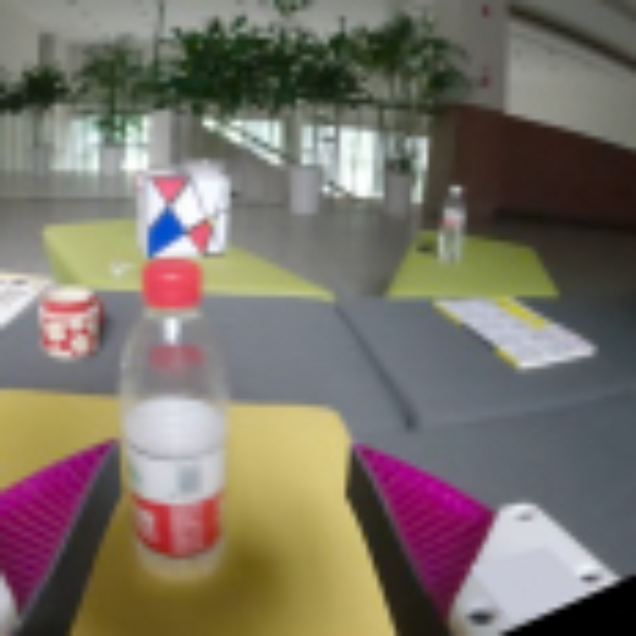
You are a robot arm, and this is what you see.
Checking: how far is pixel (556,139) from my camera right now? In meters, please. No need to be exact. 5.00 m
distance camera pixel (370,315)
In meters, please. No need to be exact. 0.98 m
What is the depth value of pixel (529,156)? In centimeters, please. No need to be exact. 497 cm
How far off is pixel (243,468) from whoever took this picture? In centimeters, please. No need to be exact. 45 cm
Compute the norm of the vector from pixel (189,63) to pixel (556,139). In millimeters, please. 4280 mm
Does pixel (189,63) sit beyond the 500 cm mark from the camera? no
